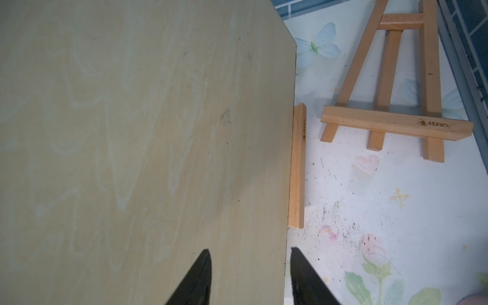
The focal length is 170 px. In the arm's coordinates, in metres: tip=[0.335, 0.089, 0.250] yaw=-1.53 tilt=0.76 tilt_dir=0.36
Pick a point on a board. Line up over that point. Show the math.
Board: at (146, 92)
Going straight down, the gripper lands at: (279, 225)
Gap right in the picture: about -0.066 m
Gap up in the picture: about 0.094 m
Picture right, in the arm's axes = (cos(yaw), sin(yaw)) = (cos(-1.53), sin(-1.53)) = (0.041, -0.999)
Picture up, in the arm's axes = (-sin(yaw), cos(yaw)) = (0.999, 0.041)
Move = gap right * picture right + gap up * picture up = -0.066 * (0.041, -0.999) + 0.094 * (0.999, 0.041) = (0.091, 0.070) m
Target = tip + move = (0.335, 0.089) + (0.091, 0.070) = (0.426, 0.159) m
Length of the move = sqrt(0.091^2 + 0.070^2) = 0.115 m
Lined up already (within 0.02 m)? 0.115 >= 0.02, so no
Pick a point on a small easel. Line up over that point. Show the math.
Small easel: at (431, 127)
Going straight down, the gripper lands at: (279, 225)
Gap right in the picture: about 0.221 m
Gap up in the picture: about 0.131 m
Picture right, in the arm's axes = (cos(yaw), sin(yaw)) = (cos(-1.53), sin(-1.53)) = (0.041, -0.999)
Picture up, in the arm's axes = (-sin(yaw), cos(yaw)) = (0.999, 0.041)
Move = gap right * picture right + gap up * picture up = 0.221 * (0.041, -0.999) + 0.131 * (0.999, 0.041) = (0.140, -0.215) m
Target = tip + move = (0.335, 0.089) + (0.140, -0.215) = (0.475, -0.126) m
Length of the move = sqrt(0.140^2 + (-0.215)^2) = 0.257 m
Lined up already (within 0.02 m)? 0.257 >= 0.02, so no
